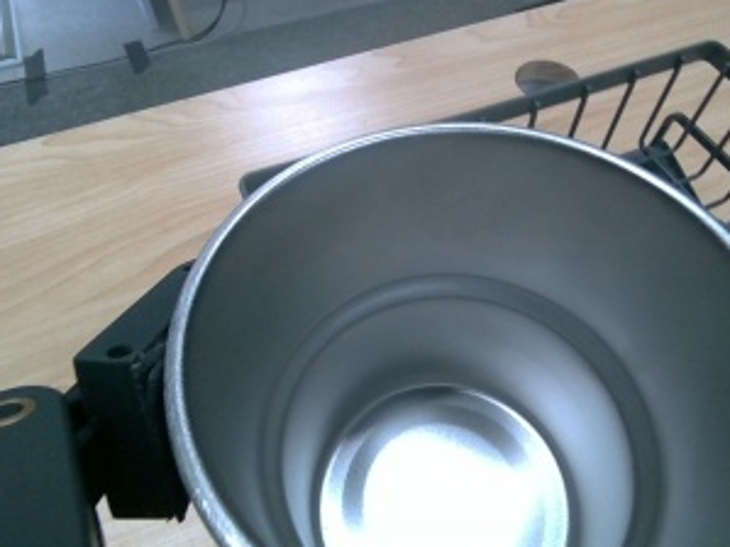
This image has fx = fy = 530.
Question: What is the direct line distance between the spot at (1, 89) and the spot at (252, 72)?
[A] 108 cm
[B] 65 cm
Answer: [B]

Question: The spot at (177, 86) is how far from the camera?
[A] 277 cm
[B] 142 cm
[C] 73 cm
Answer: [B]

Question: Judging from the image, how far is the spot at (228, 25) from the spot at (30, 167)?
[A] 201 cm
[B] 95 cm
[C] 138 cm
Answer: [C]

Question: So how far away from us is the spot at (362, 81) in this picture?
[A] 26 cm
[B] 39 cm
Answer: [B]

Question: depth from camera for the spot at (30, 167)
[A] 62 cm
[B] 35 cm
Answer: [B]

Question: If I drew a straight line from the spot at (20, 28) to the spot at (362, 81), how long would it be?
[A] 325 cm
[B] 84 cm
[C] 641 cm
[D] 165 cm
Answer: [D]

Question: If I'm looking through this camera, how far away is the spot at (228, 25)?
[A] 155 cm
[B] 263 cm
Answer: [A]

